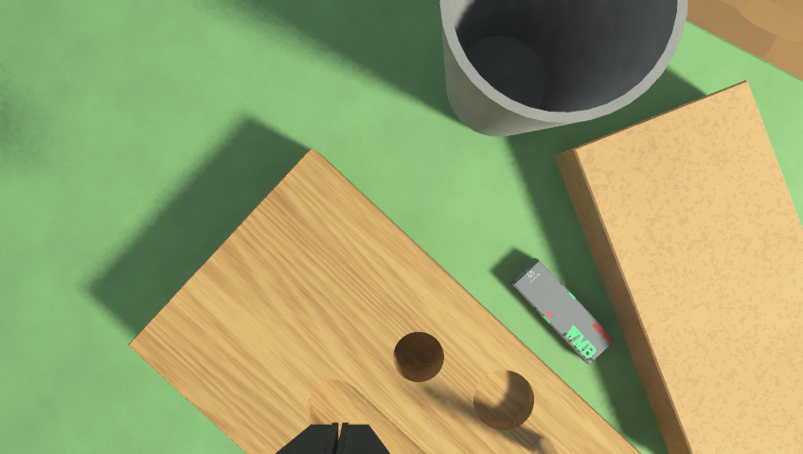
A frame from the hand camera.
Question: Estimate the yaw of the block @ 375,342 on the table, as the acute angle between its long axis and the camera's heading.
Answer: 42°

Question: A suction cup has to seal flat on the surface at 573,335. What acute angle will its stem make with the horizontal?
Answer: 90°

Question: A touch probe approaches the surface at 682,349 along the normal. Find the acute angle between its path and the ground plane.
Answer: 90°

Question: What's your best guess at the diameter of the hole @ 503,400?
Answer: 2.6cm

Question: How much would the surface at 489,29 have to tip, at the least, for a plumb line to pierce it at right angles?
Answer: 84°

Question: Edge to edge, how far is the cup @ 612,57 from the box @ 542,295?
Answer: 5.9cm

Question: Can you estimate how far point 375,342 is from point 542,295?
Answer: 8.2cm

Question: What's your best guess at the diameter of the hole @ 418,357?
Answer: 2.2cm

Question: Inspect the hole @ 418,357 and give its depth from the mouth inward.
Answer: 2.6cm

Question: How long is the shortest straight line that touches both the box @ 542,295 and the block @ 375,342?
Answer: 1.4cm

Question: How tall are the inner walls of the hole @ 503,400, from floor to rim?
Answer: 0.9cm

